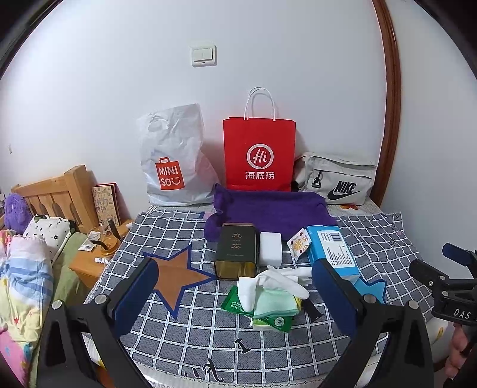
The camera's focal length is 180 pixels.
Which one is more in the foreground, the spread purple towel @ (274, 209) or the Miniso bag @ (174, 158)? the Miniso bag
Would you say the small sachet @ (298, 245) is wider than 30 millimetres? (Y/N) Y
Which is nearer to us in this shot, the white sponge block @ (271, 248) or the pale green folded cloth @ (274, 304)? the pale green folded cloth
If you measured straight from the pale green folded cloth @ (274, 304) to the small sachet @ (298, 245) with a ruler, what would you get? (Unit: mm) 192 millimetres
